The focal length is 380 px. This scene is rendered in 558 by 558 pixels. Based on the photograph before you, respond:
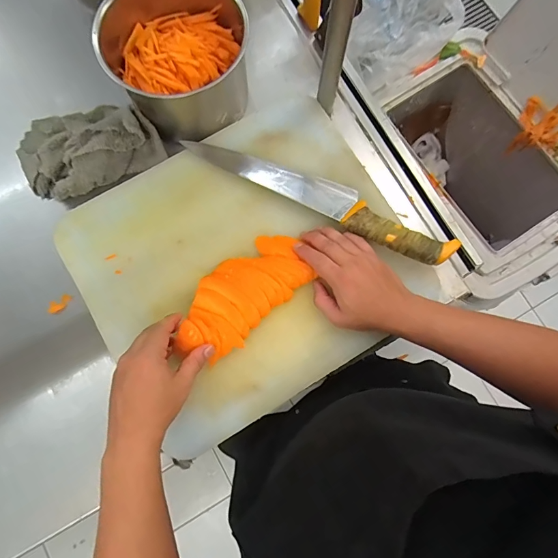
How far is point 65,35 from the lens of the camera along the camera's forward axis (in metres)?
0.550

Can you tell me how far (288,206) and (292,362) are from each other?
196 mm

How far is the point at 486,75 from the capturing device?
743mm

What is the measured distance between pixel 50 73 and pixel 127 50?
0.155 metres

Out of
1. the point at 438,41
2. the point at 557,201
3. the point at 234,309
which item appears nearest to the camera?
the point at 234,309

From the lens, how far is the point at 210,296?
0.448 metres

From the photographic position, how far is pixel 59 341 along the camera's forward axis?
482 mm

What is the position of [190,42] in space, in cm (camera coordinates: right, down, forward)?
(-11.1, -29.7, 47.9)

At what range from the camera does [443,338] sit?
406 mm

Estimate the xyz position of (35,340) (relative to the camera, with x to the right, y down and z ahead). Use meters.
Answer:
(-0.308, 0.077, 0.481)

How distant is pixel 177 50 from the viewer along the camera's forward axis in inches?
18.76

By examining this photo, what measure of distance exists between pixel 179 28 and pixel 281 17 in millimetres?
168

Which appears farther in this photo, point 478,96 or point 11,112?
point 478,96

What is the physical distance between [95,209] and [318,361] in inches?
13.25

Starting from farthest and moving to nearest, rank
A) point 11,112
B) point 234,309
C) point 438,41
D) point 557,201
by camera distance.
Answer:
point 557,201 → point 438,41 → point 11,112 → point 234,309

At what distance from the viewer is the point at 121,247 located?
47.7cm

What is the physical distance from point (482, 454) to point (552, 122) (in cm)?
74.3

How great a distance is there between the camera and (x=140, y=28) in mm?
496

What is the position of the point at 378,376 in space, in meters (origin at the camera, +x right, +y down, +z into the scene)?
(0.134, 0.131, 0.512)

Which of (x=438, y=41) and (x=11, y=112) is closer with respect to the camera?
(x=11, y=112)

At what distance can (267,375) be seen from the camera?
45.8 centimetres

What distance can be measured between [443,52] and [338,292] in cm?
63.2
